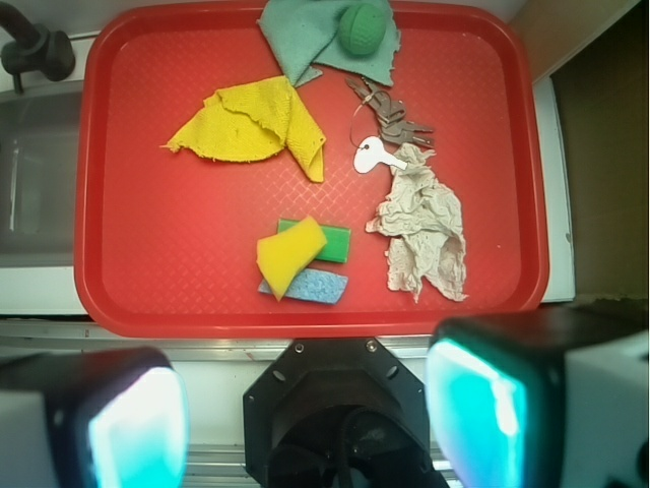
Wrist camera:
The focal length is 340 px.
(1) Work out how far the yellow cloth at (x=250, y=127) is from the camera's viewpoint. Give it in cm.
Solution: About 30.7 cm.
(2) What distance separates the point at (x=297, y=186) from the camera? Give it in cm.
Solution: About 31.0 cm.
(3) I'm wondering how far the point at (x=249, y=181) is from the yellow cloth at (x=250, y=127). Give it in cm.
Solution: About 5.0 cm.
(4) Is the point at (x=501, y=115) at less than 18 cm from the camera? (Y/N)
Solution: N.
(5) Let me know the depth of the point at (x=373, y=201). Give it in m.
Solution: About 0.309 m.
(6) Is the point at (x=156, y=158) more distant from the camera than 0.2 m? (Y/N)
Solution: Y.
